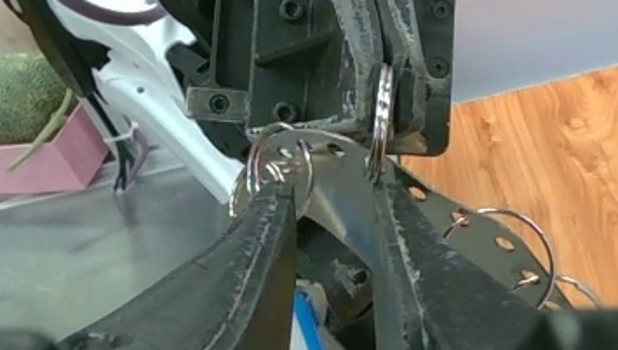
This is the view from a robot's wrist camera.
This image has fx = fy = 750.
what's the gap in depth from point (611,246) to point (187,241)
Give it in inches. Around 6.0 inches
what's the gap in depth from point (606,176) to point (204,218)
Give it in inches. Around 4.7 inches
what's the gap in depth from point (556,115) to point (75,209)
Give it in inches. Around 4.9 inches
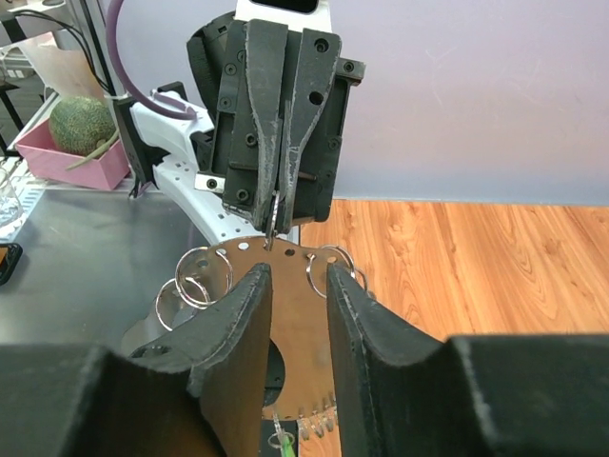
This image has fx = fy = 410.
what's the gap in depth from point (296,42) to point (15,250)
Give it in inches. Around 16.3 inches
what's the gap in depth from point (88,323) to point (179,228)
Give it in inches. Around 4.9 inches
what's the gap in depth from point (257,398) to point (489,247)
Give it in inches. Around 23.2 inches
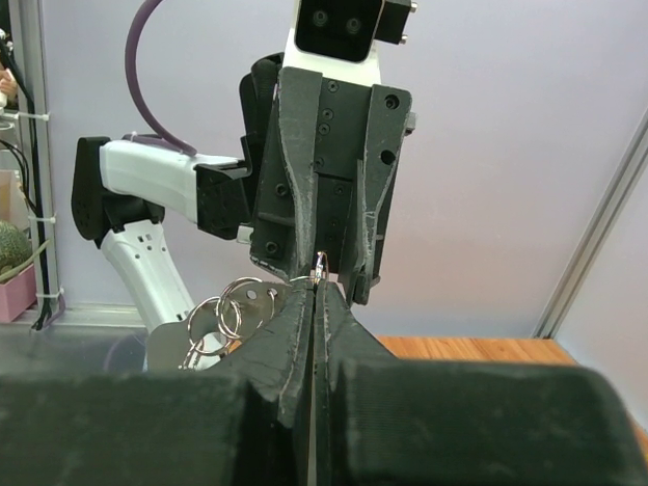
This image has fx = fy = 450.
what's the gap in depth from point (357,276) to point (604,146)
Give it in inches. Around 26.4 inches
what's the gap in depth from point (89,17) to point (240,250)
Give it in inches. Around 8.6 inches
